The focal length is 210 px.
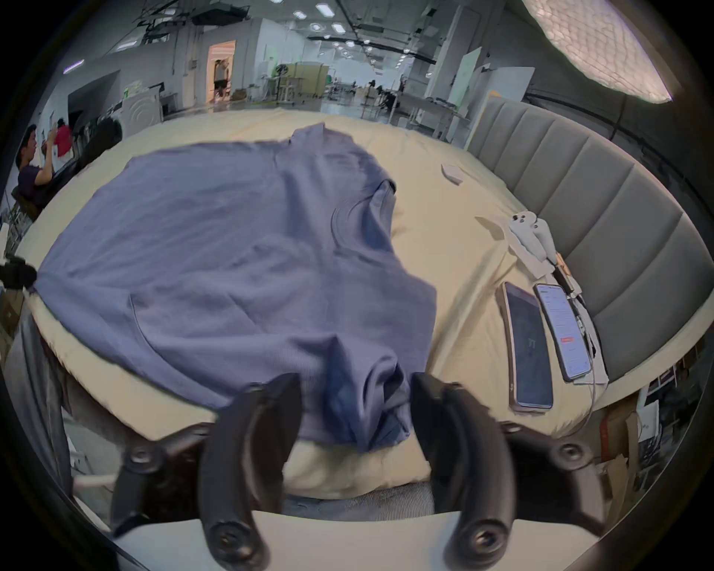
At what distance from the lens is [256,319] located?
15.5 cm

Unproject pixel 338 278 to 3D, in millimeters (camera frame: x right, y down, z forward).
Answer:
(-17, -7, 191)

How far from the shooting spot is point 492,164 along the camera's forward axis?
2.110 ft

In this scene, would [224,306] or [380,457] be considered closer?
[380,457]

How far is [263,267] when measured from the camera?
18.2cm

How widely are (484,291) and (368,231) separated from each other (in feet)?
0.513

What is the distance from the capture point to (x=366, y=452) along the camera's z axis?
11.5cm

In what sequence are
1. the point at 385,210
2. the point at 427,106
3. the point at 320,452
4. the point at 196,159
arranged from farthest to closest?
the point at 427,106, the point at 196,159, the point at 385,210, the point at 320,452

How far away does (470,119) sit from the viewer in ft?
7.720

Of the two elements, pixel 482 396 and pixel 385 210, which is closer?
pixel 482 396

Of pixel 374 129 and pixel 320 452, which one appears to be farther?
pixel 374 129

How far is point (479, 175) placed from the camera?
1.857 feet

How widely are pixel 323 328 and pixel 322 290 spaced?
0.036 m

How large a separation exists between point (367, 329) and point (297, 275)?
0.260 feet

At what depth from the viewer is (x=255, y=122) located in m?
0.530

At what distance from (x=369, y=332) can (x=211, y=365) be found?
0.125m

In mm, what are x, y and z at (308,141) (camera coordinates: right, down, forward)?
(-104, -308, 374)

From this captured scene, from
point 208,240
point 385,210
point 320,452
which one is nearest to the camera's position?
point 320,452

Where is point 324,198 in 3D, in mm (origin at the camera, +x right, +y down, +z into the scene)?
(-42, -113, 258)

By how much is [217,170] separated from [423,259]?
0.362m

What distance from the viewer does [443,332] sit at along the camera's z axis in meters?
0.185

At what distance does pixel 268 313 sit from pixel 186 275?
9.5 centimetres

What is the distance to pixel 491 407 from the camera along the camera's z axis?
14.6 centimetres
